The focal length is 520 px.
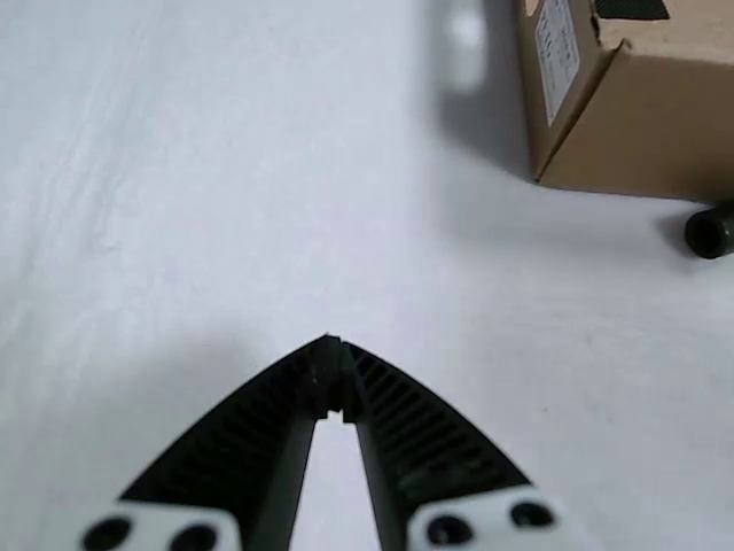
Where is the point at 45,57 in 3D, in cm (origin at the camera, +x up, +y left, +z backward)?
(9.5, 14.1, -22.7)

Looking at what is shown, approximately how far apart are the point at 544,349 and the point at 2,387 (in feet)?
0.563

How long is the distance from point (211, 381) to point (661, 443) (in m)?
0.142

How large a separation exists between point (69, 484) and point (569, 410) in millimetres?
150

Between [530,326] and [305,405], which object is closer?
[305,405]

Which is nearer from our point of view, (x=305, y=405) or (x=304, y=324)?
(x=305, y=405)

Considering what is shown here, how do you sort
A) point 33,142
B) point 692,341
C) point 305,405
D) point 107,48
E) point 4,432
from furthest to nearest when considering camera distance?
point 107,48 → point 33,142 → point 692,341 → point 4,432 → point 305,405

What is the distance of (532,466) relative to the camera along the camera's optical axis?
15.7cm

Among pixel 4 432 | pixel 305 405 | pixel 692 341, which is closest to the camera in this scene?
pixel 305 405

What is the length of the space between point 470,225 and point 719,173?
93mm

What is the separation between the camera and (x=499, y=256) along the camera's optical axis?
7.54 inches

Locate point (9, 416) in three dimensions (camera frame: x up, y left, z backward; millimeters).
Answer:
(-42, 106, -154)

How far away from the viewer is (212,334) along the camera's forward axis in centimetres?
17.0

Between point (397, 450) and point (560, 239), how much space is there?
0.133 m

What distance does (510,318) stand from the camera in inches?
7.08

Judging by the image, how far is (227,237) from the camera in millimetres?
189

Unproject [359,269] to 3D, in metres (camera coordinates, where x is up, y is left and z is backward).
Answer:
(0.002, 0.003, -0.186)

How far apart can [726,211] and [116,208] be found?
0.733 feet

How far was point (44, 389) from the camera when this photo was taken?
0.158 meters

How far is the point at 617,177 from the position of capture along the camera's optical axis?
198 millimetres

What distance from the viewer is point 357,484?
151 mm

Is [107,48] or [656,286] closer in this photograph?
[656,286]

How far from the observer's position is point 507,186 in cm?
20.8
